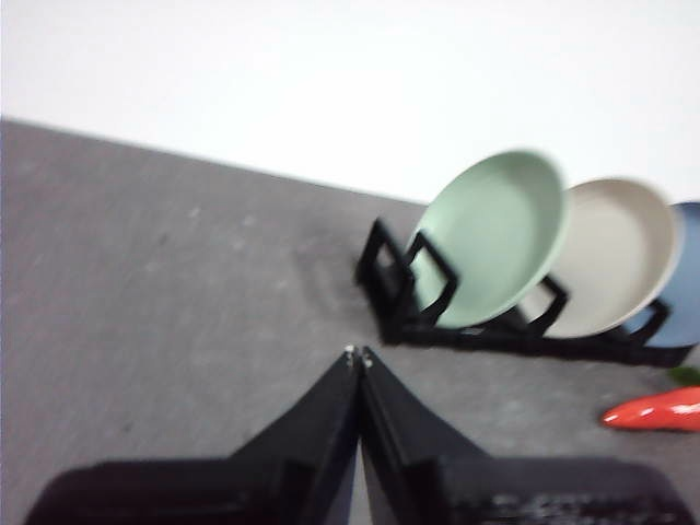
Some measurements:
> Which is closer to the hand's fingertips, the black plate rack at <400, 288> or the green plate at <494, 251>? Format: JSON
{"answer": "black plate rack"}
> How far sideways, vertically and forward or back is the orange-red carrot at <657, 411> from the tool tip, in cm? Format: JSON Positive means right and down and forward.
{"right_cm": 27.9, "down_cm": 22.1, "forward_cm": 27.2}
